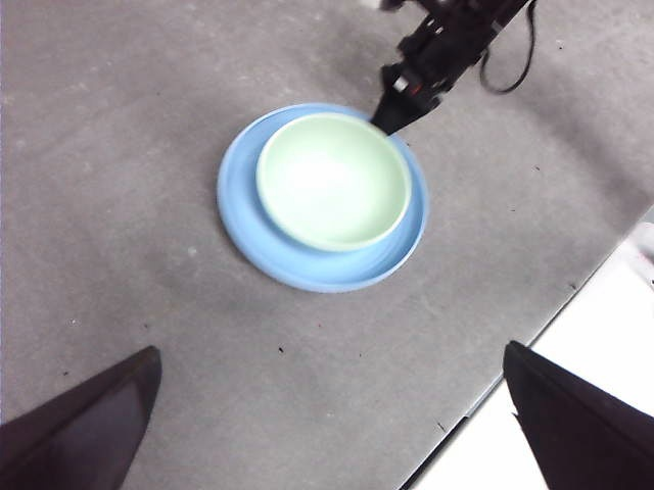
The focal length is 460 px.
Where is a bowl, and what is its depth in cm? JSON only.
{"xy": [332, 181], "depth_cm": 48.8}
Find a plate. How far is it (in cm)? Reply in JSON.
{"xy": [307, 267], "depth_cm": 44.0}
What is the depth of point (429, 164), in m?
0.564
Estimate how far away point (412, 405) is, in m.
0.419
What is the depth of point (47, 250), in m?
0.450
